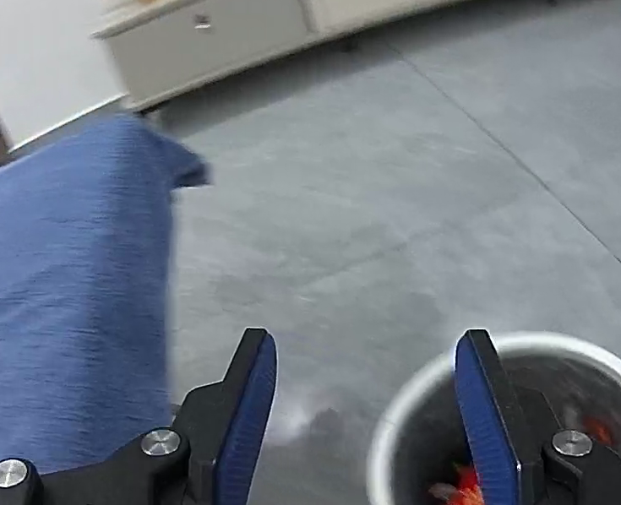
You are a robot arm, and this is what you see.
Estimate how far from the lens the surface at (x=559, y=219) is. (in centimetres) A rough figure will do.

89

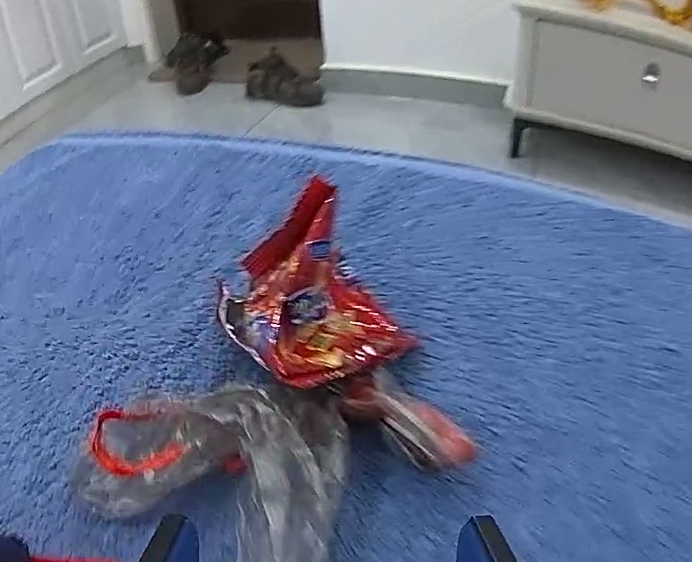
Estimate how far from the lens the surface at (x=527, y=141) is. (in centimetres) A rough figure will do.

145

